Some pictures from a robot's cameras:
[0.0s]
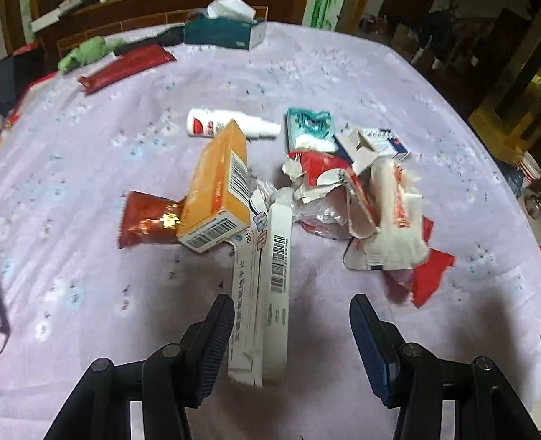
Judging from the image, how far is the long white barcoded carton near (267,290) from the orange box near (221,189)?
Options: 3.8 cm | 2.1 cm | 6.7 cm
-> 6.7 cm
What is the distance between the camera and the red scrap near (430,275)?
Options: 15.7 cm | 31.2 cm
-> 15.7 cm
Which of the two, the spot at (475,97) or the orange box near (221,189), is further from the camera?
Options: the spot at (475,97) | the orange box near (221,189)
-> the spot at (475,97)
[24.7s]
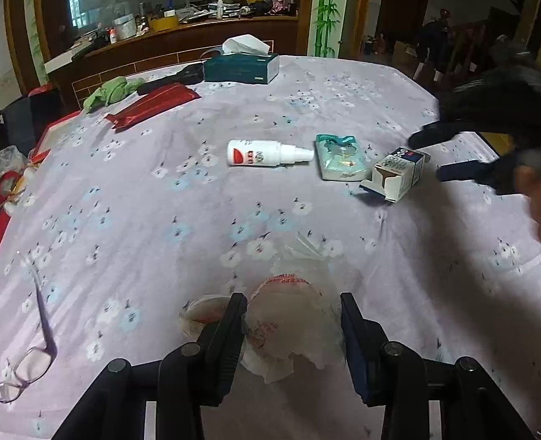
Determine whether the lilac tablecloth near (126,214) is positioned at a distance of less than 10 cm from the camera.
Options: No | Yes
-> No
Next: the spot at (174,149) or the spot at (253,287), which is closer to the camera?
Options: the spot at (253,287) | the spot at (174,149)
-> the spot at (253,287)
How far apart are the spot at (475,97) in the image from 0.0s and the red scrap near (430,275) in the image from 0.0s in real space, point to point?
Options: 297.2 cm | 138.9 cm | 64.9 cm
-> 297.2 cm
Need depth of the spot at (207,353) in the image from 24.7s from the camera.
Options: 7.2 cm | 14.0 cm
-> 7.2 cm
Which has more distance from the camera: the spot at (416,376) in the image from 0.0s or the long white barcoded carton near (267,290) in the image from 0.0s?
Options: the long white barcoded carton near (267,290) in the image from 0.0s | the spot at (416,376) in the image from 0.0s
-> the long white barcoded carton near (267,290) in the image from 0.0s
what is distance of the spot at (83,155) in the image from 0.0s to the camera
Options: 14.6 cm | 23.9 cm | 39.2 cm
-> 23.9 cm
